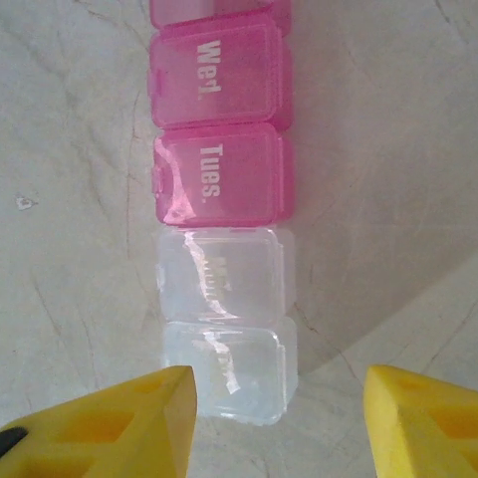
* **the pink pill box at pixel (216, 174) overall length (inches):** 1.6
* **the pink pill box at pixel (216, 174) width estimate (inches):** 1.1
